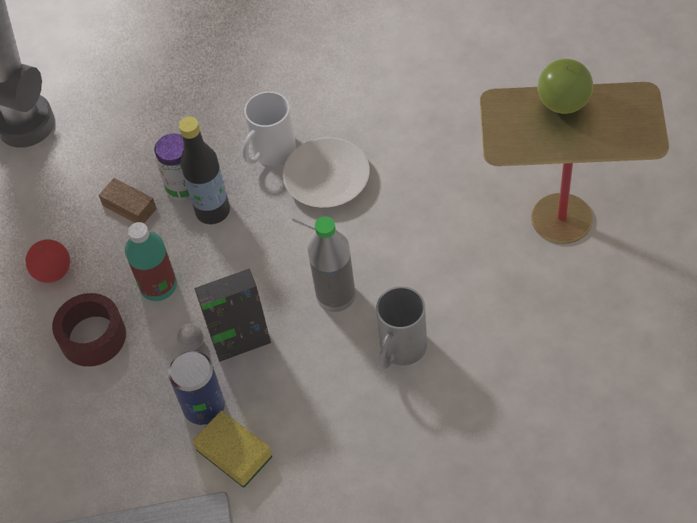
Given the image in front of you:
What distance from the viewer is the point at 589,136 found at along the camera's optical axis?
1917mm

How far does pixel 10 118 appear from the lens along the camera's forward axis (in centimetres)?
227.7

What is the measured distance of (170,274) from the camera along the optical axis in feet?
6.864

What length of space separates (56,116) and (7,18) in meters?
0.255

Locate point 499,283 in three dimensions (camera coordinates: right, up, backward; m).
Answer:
(0.241, -0.035, -2.091)

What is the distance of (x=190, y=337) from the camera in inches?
80.08

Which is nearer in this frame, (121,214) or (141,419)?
(141,419)

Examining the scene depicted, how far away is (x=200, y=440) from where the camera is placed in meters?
1.943

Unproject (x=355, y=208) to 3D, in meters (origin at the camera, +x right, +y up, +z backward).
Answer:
(0.012, 0.089, -2.192)

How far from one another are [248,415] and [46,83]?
792mm

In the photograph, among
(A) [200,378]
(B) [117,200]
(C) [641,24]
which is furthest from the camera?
(C) [641,24]

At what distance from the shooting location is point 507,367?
201.0cm

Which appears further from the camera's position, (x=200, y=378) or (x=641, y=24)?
(x=641, y=24)

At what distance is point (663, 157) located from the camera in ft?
7.218

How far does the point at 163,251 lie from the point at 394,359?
0.398 m

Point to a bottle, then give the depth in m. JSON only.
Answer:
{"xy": [149, 263], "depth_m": 2.029}

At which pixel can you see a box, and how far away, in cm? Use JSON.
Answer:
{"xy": [233, 314], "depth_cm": 195.8}

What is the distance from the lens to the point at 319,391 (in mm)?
2011

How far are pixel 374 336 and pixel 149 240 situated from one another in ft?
1.250
